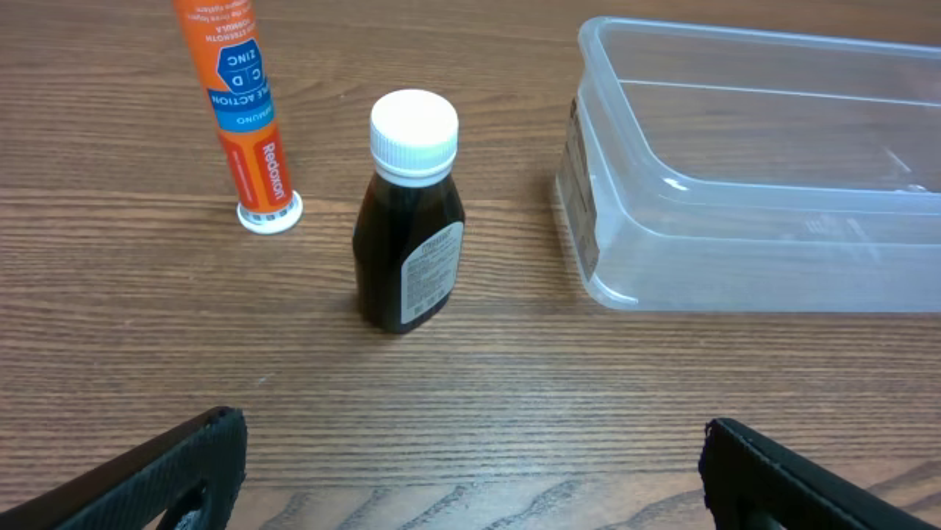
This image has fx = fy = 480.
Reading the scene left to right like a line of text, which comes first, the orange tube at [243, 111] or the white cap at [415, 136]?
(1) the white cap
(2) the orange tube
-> (2) the orange tube
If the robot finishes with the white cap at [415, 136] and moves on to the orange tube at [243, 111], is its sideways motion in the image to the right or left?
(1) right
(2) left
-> (2) left
